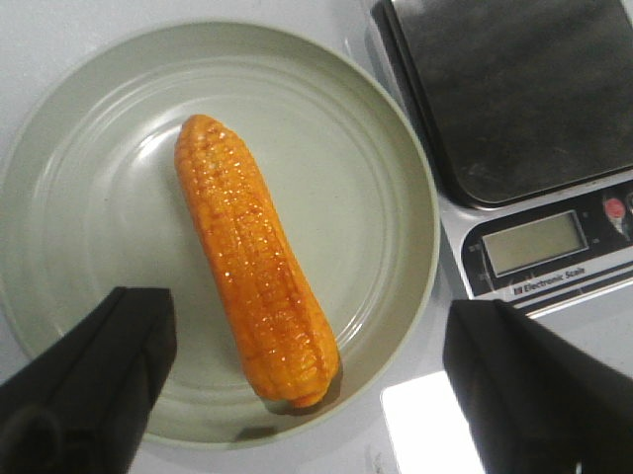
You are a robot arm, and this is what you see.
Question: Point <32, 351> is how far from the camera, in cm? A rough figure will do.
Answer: It's about 20 cm away.

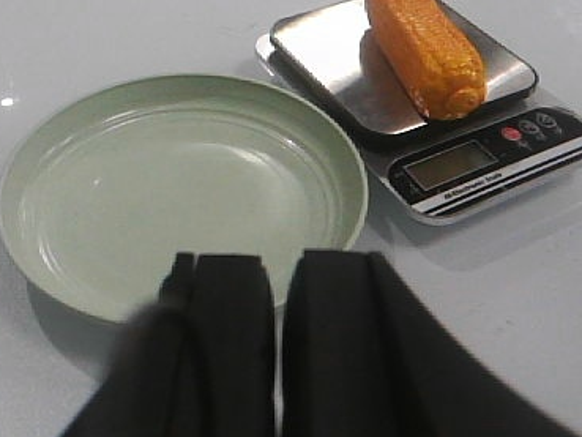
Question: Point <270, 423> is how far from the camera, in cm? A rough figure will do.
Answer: It's about 8 cm away.

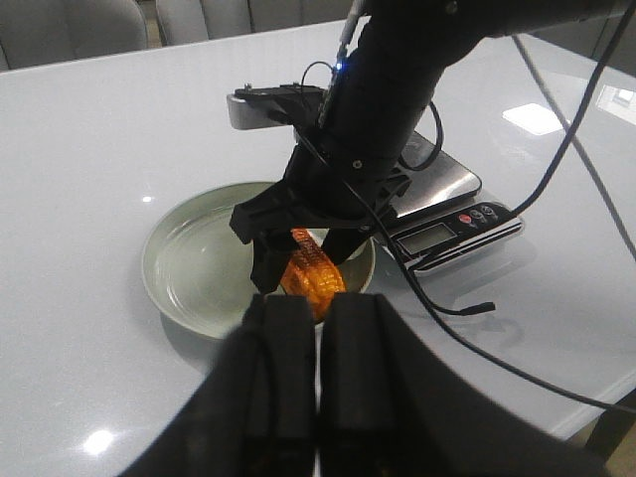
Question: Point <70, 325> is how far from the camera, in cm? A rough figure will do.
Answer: It's about 39 cm away.

